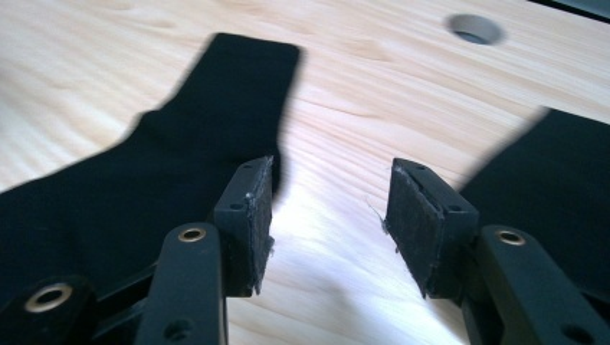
**Question:** Next: the spot at [55, 115] or the spot at [299, 59], which is closer to the camera?
**Answer:** spot at [55, 115]

**Question:** Compare the depth of the spot at [344, 180] and the spot at [246, 86]. Which is farther?
**Answer:** spot at [246, 86]

**Question:** The spot at [468, 92] is how far from the camera? Answer in centimetres. No need to be exact. Number only.
**Answer:** 22

**Question:** Distance of the spot at [475, 101] from the lens? Answer in centimetres. No need to be exact. Number only.
**Answer:** 21

